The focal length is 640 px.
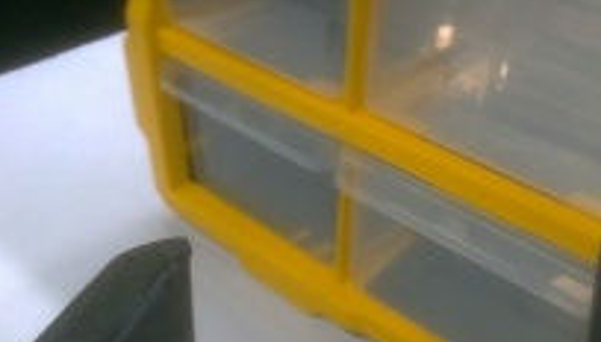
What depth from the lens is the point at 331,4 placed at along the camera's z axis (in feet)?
0.82

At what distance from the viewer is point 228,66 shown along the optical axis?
301mm

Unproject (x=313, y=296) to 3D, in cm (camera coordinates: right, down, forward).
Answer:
(0.7, 6.3, 31.8)

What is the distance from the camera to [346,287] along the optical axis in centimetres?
31.2

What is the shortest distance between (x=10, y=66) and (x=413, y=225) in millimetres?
437

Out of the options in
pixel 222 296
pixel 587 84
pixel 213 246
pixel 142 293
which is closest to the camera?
pixel 142 293

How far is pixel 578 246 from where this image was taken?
20.6 centimetres

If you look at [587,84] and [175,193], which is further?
[175,193]

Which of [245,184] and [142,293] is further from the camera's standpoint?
[245,184]

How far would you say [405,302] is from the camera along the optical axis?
0.29 metres

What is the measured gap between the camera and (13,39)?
553 millimetres

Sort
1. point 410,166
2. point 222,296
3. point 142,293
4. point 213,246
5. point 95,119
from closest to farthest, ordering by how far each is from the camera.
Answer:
1. point 142,293
2. point 410,166
3. point 222,296
4. point 213,246
5. point 95,119

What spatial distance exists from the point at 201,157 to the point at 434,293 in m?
0.16

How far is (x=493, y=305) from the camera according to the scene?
0.835ft

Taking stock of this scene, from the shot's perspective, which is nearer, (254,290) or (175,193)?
(254,290)

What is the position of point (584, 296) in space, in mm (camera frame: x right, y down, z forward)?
(94, 41, 205)

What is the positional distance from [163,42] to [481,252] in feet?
0.63

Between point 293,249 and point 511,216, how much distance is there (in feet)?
0.46

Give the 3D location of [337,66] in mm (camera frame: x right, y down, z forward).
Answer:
(15, -41, 261)

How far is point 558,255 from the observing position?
0.21 m

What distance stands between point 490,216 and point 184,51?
0.558 ft

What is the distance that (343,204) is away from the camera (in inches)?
11.32

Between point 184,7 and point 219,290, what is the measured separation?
14.5cm
